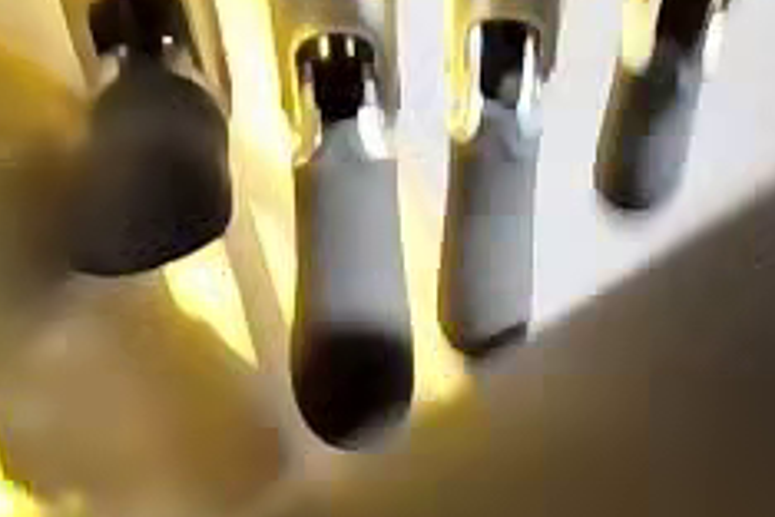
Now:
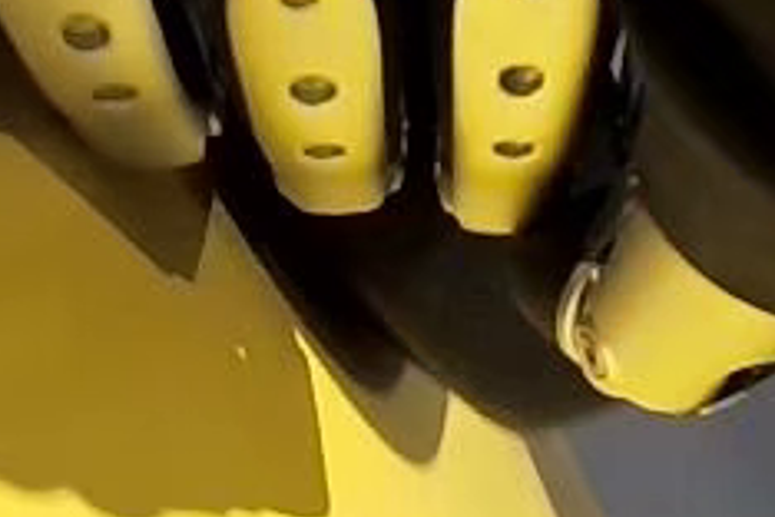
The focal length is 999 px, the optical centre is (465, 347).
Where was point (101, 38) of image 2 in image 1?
moved
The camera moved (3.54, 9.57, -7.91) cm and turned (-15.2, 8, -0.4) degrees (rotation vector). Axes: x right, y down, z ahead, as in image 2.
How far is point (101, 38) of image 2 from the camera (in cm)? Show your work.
In image 1: it moved, so can't triangulate
Depth ≈ 8.1 cm
